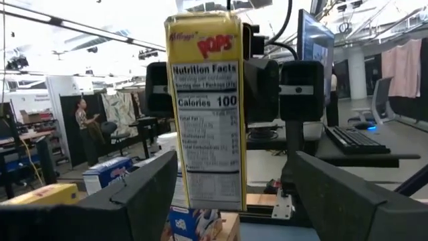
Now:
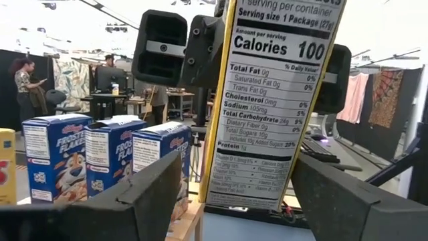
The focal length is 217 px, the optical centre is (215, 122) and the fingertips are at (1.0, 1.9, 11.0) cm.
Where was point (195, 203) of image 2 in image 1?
[230, 220]
